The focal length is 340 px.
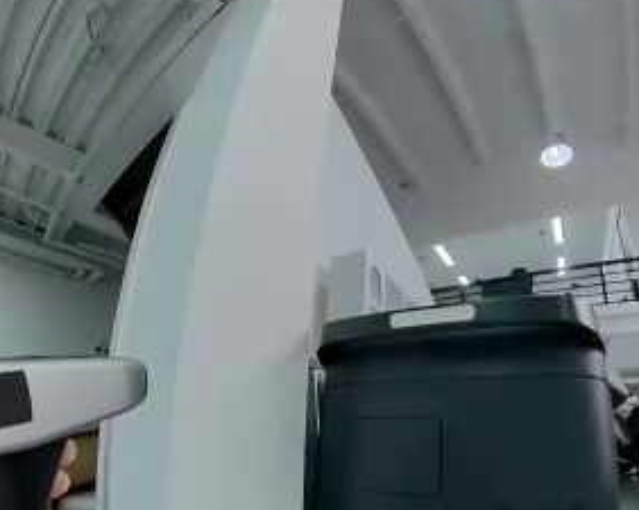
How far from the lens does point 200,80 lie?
31.08 inches

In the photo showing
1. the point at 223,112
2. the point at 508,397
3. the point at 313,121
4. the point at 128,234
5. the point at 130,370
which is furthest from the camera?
the point at 128,234

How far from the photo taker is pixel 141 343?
45.8 cm

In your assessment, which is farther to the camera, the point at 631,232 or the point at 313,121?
the point at 631,232

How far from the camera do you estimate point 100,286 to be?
12.094 ft

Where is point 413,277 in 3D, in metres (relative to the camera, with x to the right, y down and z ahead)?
(0.930, 0.202, 3.350)

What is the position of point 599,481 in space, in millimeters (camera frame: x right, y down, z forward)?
(388, 285, 305)

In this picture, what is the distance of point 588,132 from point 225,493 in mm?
6131

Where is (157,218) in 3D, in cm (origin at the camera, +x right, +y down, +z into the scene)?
(-27.7, -7.1, 58.9)

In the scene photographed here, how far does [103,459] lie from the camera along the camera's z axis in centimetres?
96.6

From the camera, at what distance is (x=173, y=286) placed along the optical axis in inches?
17.73

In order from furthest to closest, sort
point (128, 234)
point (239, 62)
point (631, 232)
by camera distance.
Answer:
1. point (631, 232)
2. point (128, 234)
3. point (239, 62)

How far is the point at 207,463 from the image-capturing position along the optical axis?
1.165ft

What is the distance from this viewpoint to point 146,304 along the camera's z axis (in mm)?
491

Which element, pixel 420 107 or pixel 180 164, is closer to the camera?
pixel 180 164

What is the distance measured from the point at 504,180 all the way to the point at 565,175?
1002mm

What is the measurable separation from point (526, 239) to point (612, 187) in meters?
1.62

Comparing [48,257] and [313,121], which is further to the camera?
[48,257]

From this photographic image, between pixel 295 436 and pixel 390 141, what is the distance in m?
5.72

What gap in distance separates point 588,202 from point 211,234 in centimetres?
621.6

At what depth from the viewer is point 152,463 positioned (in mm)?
343

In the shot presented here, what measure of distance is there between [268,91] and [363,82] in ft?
16.24

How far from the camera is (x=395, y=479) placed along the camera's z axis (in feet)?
1.42
